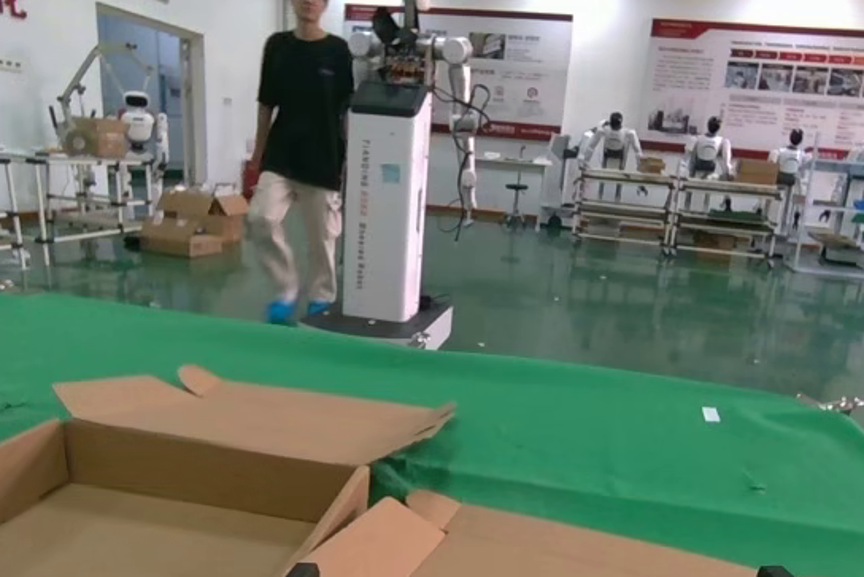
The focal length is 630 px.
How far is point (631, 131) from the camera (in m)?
5.973
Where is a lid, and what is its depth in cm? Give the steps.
Pixel: (235, 414)
Endpoints: (59, 384), (422, 438)
Apparent size = √((422 − 59)² + (438 − 384)²) = 367 px
True size ≈ 33.2 cm
Depth = focal length × true size ÷ apparent size = 630 × 33.2 ÷ 367 = 57.0 cm
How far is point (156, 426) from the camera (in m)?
0.493
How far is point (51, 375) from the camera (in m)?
0.672
